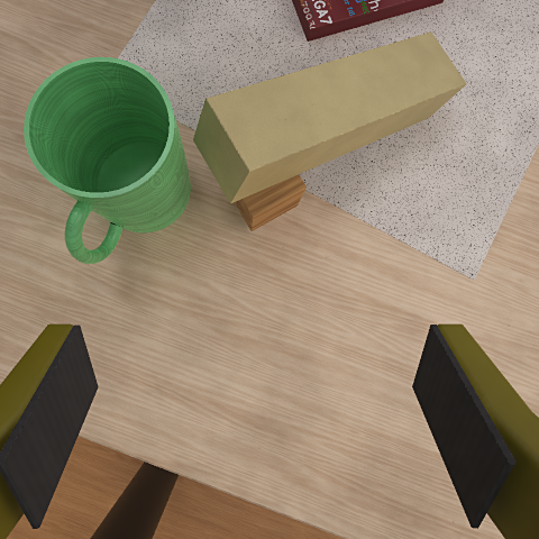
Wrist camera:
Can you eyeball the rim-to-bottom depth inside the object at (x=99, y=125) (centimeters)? 10.1 cm
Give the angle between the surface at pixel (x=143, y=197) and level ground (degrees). 89 deg
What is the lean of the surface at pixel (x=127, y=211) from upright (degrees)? 2 deg
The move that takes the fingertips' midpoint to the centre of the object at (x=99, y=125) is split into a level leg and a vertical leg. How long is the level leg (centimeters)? 14.7 cm
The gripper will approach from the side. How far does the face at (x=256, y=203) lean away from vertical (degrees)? 90 deg
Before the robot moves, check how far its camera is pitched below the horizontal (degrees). 82 deg
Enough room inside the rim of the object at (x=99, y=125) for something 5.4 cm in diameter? Yes
